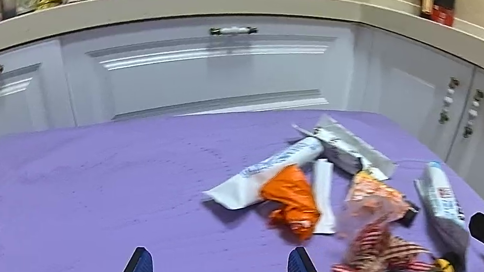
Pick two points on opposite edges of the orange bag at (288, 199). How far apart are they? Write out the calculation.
Real size ≈ 5.7 cm
Opposite edges: (278, 172), (303, 239)
Size in pixels = √((303 - 278)² + (239 - 172)²) = 72 px
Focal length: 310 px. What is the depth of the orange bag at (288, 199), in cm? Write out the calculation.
Depth = focal length × real size / size in pixels = 310 × 5.7 / 72 = 24.5 cm
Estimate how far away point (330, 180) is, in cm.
28.7
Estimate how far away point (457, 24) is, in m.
0.85
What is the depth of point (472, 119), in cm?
50.6
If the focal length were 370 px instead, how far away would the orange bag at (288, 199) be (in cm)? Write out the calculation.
Depth = focal length × real size / size in pixels = 370 × 5.7 / 72 = 29.3 cm
